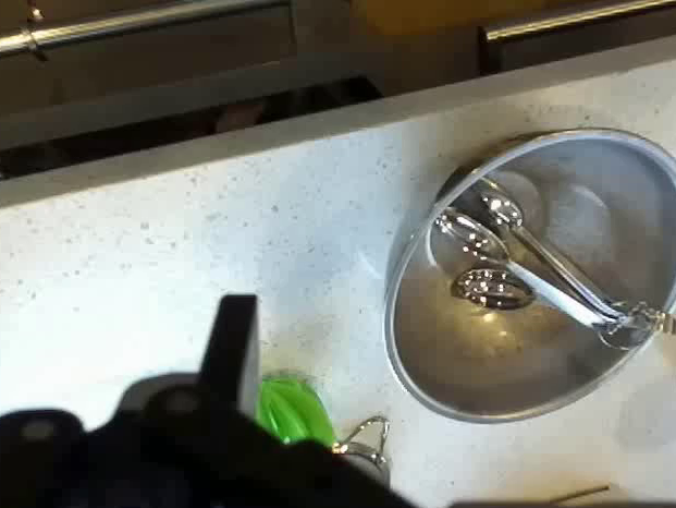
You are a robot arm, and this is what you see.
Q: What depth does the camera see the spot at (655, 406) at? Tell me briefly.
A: The depth is 66.8 centimeters.
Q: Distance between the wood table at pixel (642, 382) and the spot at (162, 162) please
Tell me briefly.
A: I can't see the wood table here.
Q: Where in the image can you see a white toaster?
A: This photo doesn't show any white toaster.
